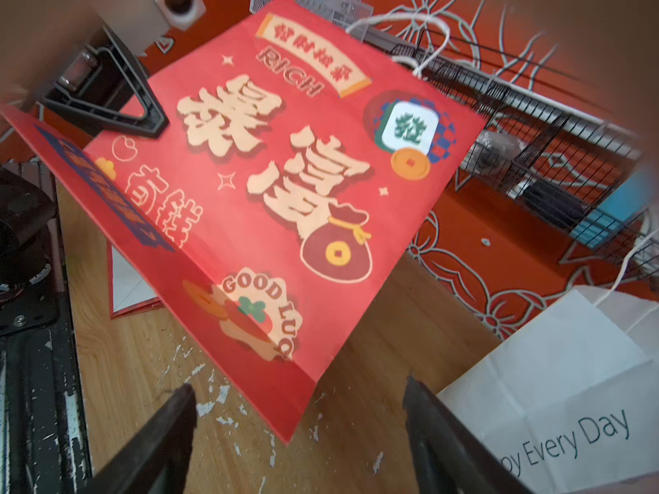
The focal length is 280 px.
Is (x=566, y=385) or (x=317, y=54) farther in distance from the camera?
(x=566, y=385)

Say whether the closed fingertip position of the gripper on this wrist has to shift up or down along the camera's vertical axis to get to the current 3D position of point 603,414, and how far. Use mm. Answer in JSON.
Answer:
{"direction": "down", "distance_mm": 98}

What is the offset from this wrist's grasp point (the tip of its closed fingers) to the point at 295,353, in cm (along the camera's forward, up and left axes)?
(5.6, -0.6, 1.0)

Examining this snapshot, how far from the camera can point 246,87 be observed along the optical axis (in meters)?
0.196

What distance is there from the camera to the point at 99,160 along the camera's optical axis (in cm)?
17.3

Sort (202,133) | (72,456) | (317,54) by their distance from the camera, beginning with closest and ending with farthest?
(202,133), (317,54), (72,456)

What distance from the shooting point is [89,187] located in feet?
0.454

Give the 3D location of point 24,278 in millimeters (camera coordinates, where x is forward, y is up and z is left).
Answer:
(356, -44, 441)

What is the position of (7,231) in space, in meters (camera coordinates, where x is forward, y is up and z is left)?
(0.295, 0.017, 0.391)

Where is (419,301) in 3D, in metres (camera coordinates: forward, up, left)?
(0.655, -0.115, -0.199)

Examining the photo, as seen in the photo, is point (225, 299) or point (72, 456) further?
point (72, 456)

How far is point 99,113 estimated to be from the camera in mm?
177

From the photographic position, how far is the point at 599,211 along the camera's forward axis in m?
0.445

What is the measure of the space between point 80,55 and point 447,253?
0.754m

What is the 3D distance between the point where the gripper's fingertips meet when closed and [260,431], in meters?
0.323

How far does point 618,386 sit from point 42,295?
691mm

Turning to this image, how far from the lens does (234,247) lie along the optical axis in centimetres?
16.3

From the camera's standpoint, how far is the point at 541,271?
61.8 cm

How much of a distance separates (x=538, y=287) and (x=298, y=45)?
0.655 m

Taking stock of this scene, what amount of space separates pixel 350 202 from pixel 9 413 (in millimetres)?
426

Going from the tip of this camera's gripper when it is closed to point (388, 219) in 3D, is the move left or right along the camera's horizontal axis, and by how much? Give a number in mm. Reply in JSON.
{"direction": "right", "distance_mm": 46}

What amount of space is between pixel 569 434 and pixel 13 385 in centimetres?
61.1

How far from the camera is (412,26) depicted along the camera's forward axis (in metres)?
0.698

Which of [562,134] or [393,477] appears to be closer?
[393,477]

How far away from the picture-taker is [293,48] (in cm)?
20.7

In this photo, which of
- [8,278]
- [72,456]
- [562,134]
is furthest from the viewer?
[562,134]

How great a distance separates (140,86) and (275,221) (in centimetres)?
13.9
